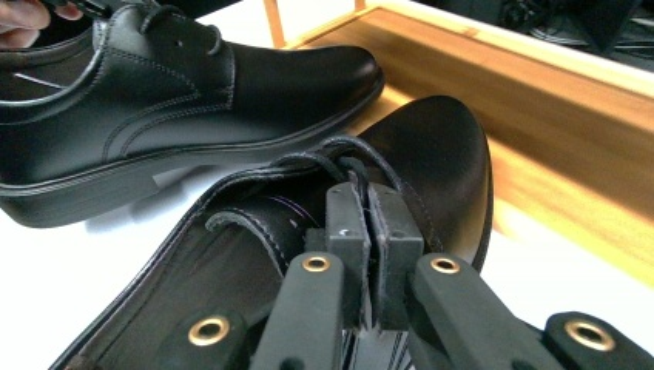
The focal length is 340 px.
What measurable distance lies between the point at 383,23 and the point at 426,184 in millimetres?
344

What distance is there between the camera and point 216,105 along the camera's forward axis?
0.214 meters

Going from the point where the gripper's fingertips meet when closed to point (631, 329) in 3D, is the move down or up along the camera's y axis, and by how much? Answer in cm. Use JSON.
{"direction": "down", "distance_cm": 7.2}

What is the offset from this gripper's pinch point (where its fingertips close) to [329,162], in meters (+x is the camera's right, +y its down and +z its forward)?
(-0.008, -0.015, 0.020)

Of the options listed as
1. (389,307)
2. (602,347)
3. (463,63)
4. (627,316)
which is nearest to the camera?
(602,347)

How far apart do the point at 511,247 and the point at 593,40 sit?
1.790 m

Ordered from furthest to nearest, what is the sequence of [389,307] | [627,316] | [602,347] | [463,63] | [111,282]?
[463,63] → [111,282] → [627,316] → [389,307] → [602,347]

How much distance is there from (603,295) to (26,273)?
0.392 meters

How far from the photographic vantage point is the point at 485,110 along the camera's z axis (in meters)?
0.307

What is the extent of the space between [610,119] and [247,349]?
34.9cm

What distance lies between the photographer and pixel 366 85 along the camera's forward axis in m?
0.276

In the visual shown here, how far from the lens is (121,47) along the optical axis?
178 millimetres

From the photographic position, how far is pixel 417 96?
0.331 metres

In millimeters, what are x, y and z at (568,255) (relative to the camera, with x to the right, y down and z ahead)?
(152, 44, 208)

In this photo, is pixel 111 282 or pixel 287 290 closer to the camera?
pixel 287 290

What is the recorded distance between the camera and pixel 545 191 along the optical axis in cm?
24.4

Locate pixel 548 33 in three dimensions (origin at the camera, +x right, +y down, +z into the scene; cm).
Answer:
(116.5, -79.7, 174.6)

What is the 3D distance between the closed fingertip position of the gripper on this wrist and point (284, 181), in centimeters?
3.3

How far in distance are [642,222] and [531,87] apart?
0.156 metres

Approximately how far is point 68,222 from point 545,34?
2.174 metres

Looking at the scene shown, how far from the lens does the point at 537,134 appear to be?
0.280m

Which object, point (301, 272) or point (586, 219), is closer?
point (301, 272)

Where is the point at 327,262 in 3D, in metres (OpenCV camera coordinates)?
(0.000, 0.016, 0.070)

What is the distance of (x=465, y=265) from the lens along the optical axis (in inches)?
2.72

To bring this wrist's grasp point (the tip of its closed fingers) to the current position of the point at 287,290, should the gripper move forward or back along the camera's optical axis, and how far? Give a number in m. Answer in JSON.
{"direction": "back", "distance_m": 0.051}

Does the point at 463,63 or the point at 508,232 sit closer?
the point at 508,232

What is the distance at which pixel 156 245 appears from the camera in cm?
25.3
